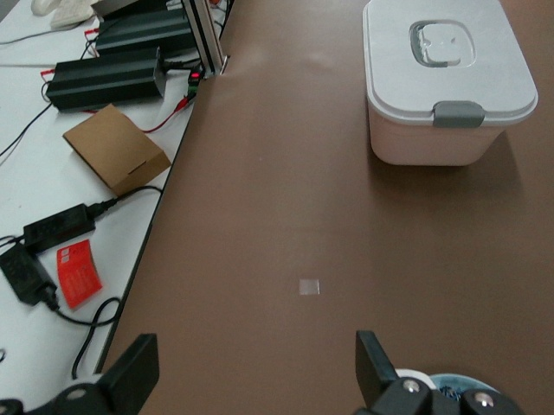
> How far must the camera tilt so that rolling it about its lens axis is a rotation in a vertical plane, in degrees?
58 deg
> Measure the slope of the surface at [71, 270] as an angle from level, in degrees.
0 deg
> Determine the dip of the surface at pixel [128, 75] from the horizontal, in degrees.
9 deg
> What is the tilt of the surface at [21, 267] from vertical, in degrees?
88 deg
